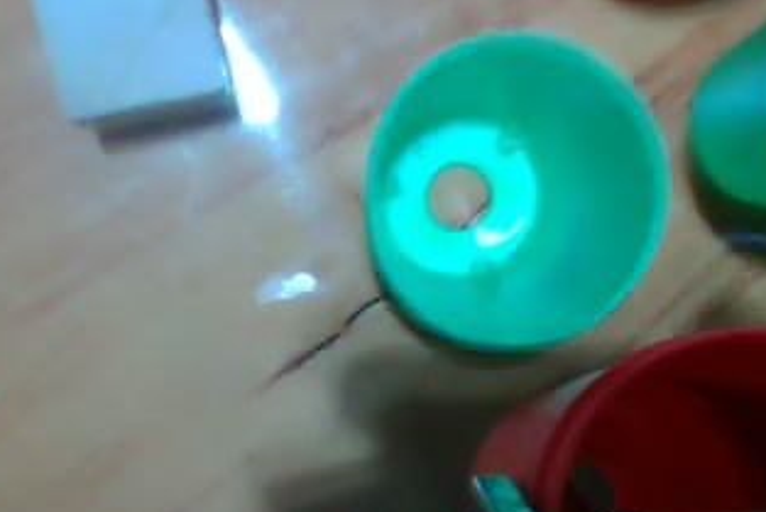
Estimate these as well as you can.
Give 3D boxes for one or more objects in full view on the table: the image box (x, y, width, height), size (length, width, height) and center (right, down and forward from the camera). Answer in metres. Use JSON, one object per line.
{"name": "green cup", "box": [365, 32, 303, 321], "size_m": [0.080, 0.074, 0.082], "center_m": [0.034, -0.018, 0.328]}

